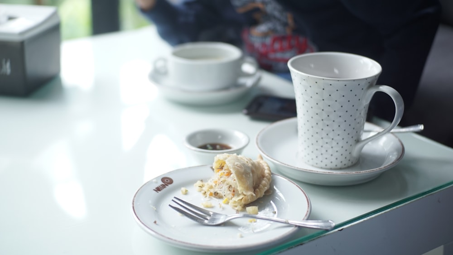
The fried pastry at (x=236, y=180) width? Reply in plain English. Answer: To grasp the fried pastry at (x=236, y=180), the gripper must open about 6.9 cm.
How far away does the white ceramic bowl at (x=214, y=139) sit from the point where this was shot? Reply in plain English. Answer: From the lens, the white ceramic bowl at (x=214, y=139) is about 74.4 cm away.
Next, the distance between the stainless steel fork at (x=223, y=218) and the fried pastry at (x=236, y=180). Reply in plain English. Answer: Straight-line distance, the stainless steel fork at (x=223, y=218) to the fried pastry at (x=236, y=180): 4.0 cm.
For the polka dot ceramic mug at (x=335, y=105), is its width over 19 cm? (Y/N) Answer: N.
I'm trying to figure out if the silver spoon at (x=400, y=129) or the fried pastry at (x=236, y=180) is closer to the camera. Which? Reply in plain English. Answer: From the camera's viewpoint, the closer of the silver spoon at (x=400, y=129) and the fried pastry at (x=236, y=180) is the fried pastry.
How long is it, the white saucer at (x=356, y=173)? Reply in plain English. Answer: The object referred to as the white saucer at (x=356, y=173) is roughly 13.6 cm long.
